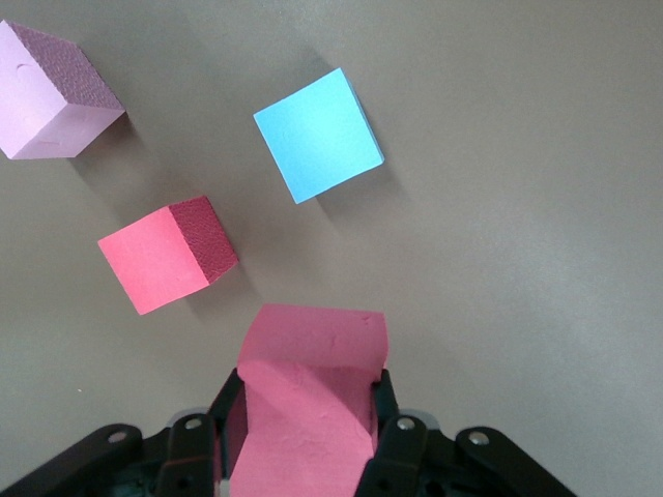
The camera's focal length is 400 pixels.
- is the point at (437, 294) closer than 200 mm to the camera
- no
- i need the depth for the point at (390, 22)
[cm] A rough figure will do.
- 27 cm
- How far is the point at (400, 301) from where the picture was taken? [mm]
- 322 mm
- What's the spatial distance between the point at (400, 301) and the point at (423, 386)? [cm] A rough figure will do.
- 8 cm
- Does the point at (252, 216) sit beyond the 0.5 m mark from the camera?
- no
